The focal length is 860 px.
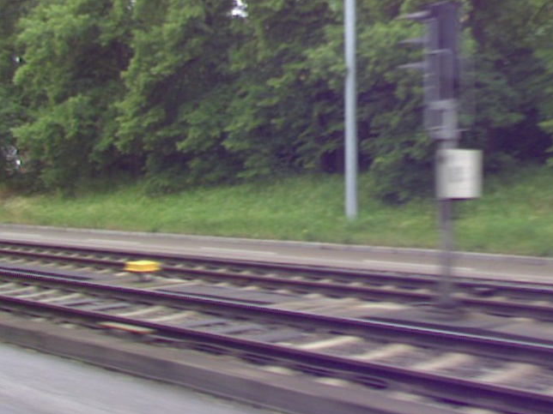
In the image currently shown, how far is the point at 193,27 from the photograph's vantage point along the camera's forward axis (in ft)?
111

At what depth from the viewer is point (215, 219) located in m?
29.3

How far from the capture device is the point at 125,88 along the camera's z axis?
37070 millimetres

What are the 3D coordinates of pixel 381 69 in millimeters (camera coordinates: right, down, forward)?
(3018, -3806, 24084)

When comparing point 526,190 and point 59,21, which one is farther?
point 59,21

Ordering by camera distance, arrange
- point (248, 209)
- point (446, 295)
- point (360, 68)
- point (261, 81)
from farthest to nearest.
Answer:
point (261, 81) → point (248, 209) → point (360, 68) → point (446, 295)

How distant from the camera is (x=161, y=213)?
3298cm

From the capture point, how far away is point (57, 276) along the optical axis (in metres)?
14.7

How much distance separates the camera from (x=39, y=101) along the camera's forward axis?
146ft

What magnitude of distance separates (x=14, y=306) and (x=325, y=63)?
17297 mm

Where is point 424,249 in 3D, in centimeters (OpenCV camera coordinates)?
(385, 107, 2195)

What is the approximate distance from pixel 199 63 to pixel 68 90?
10512mm

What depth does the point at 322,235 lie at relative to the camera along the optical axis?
2514cm

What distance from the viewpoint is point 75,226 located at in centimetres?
3548

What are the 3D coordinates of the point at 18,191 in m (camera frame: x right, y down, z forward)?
(-13.90, -0.87, 49.03)

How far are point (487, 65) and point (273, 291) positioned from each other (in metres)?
14.9

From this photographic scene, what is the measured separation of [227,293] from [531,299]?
4.01m

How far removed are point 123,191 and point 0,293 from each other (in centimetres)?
2621

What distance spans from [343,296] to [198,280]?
323 centimetres

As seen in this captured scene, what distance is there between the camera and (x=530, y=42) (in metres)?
34.9

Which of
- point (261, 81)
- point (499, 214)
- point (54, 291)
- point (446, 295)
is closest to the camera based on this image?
point (446, 295)

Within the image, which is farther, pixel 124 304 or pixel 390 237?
pixel 390 237
